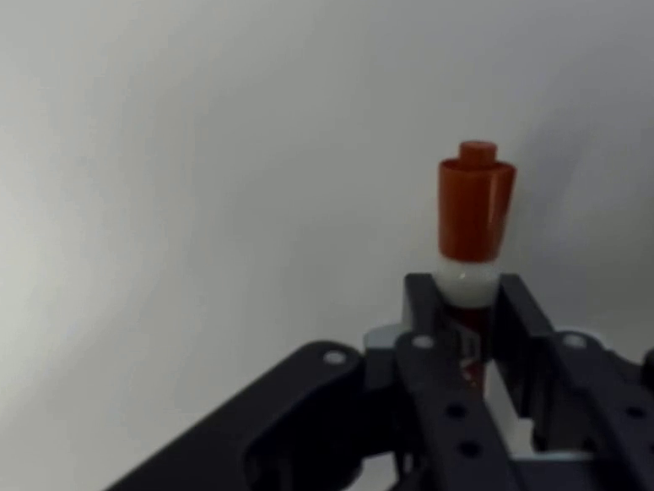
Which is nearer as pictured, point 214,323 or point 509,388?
point 509,388

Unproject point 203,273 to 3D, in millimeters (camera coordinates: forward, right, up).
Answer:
(192, -38, -9)

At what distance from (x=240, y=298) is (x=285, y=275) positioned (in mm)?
16

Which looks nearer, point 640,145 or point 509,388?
point 509,388

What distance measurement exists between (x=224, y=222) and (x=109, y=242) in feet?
0.114

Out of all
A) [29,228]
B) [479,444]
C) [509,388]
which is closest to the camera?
[479,444]

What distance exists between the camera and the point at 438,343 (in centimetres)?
12.7

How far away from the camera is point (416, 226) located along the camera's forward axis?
0.664 feet

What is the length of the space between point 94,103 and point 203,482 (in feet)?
0.460

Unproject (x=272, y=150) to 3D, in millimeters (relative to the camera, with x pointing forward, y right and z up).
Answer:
(198, -17, 31)

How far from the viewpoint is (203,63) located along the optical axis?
0.650 ft

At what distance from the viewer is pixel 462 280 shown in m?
0.161

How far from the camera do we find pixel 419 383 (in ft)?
0.350

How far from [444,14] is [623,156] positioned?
0.262 ft

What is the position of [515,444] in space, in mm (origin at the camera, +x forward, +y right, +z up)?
(195, 60, -63)

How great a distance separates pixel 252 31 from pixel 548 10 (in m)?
0.104

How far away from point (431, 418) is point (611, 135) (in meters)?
0.161

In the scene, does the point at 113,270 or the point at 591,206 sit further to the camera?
the point at 591,206

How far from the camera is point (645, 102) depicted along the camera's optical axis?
218 millimetres

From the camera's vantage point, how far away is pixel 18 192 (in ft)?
0.615

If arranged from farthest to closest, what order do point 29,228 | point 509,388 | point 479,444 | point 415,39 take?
1. point 415,39
2. point 29,228
3. point 509,388
4. point 479,444

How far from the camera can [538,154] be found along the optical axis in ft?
0.691

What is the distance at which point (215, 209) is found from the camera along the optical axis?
0.638 feet
